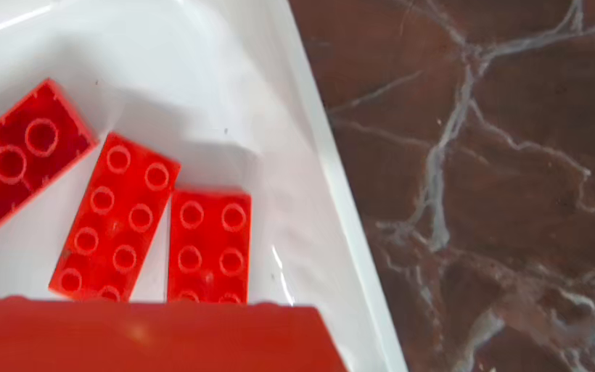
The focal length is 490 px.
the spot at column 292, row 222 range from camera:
21 centimeters.
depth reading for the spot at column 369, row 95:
23 centimeters.
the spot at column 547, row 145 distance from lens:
26 centimeters.
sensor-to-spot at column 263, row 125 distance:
20 centimeters.
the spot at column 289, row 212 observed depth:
21 centimeters.
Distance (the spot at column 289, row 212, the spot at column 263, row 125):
3 centimeters.
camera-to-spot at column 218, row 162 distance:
21 centimeters.
